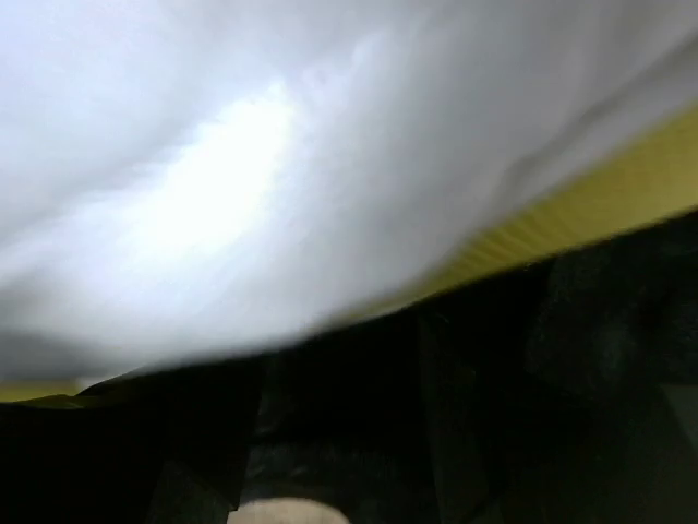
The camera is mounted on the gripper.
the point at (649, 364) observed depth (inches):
5
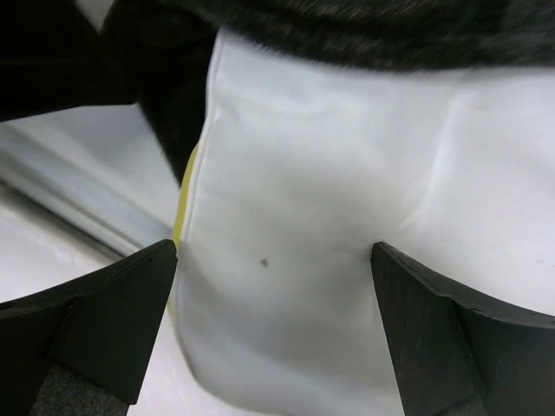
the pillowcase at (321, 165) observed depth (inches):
6
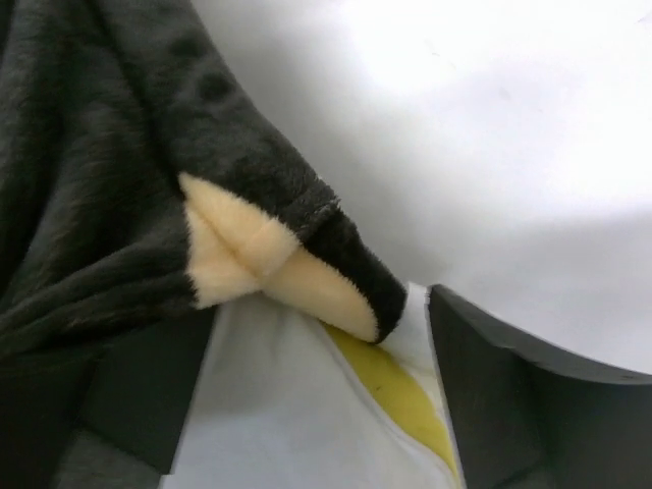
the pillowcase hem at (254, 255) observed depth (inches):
5
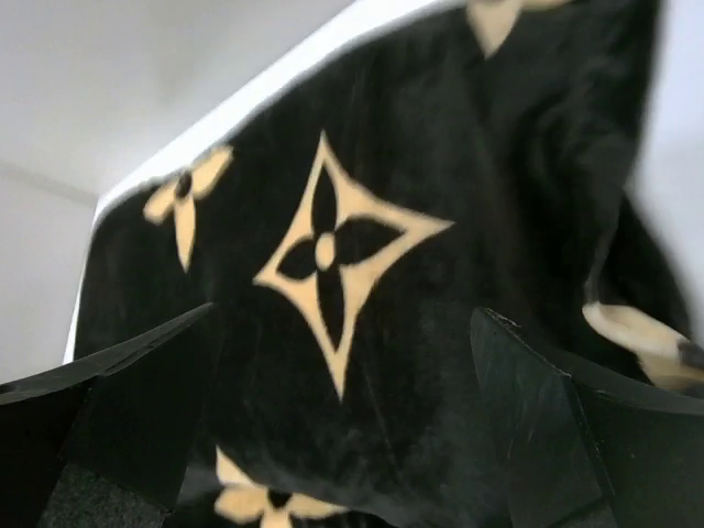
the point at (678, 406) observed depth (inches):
3
